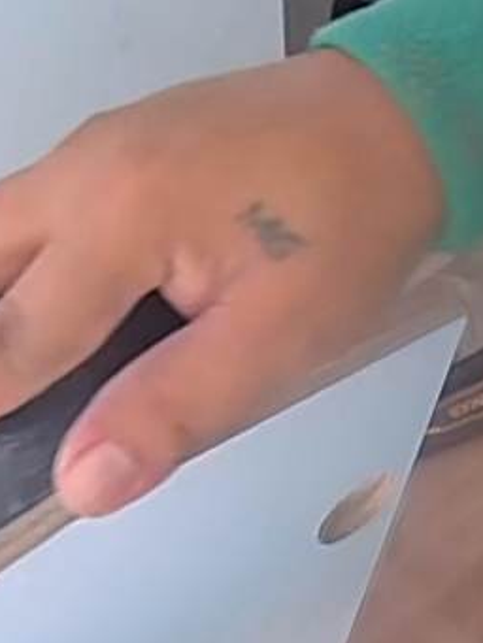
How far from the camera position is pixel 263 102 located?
0.842ft

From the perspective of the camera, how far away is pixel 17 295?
241 millimetres

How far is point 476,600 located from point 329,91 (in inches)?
23.97

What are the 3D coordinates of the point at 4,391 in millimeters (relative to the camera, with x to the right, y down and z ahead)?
(-53, 16, 238)

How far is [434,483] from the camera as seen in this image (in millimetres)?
850

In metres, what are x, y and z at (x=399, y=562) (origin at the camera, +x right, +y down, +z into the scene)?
(0.118, 0.181, 0.800)

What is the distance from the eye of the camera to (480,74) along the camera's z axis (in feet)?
0.83

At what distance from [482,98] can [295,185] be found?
2.05 inches

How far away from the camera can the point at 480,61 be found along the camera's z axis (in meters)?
0.25

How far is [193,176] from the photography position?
0.766 ft

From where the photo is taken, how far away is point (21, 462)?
24.3 cm

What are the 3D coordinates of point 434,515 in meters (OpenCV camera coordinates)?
(0.150, 0.151, 0.833)

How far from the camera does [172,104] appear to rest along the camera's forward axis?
256mm

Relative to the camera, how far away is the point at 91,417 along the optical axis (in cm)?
23.8
